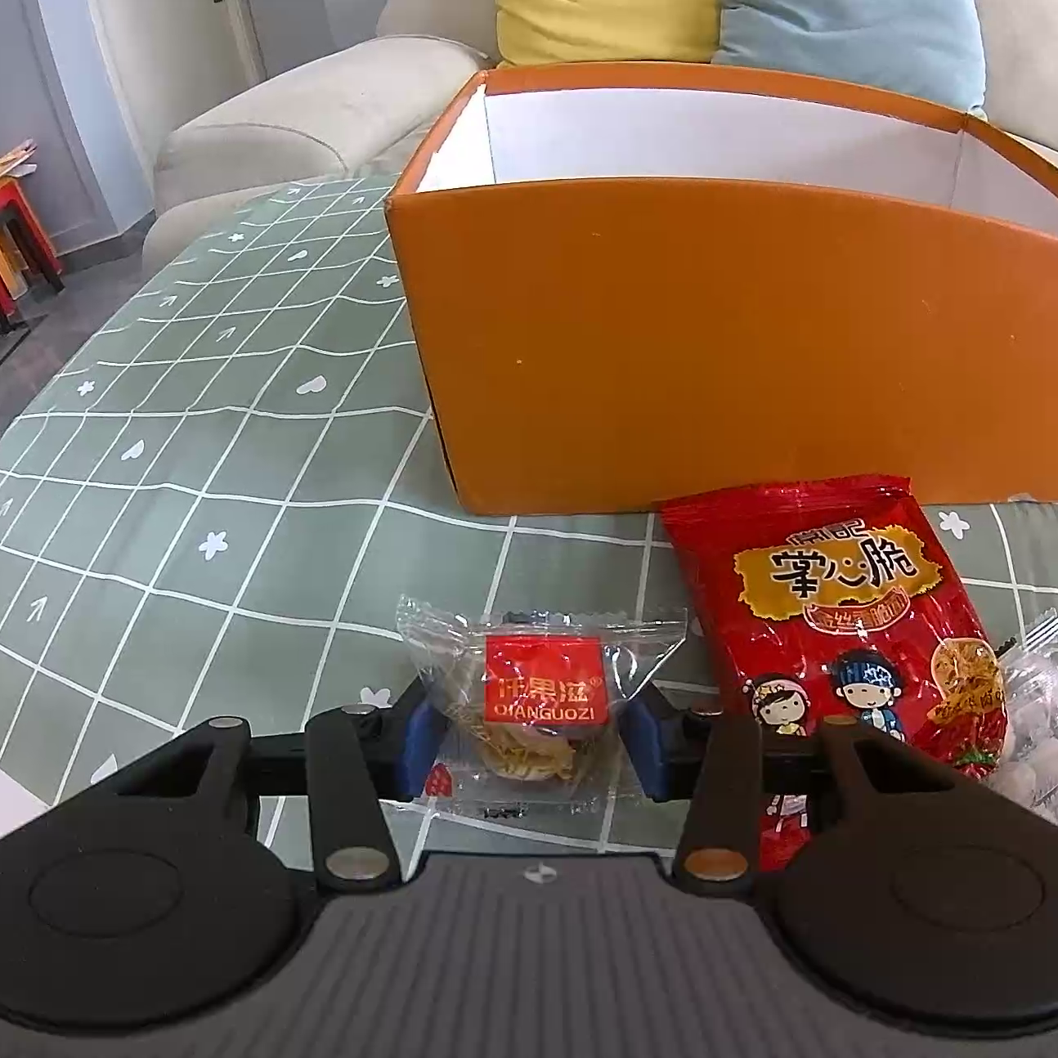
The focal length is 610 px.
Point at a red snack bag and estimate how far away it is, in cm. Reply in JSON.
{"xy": [829, 594], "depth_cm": 15.3}
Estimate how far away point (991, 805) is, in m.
0.058
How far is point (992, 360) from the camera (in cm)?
13.9
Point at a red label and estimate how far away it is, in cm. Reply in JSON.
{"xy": [538, 679], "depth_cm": 12.5}
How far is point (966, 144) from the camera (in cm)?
23.2
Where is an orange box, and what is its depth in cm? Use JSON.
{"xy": [670, 280], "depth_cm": 13.3}
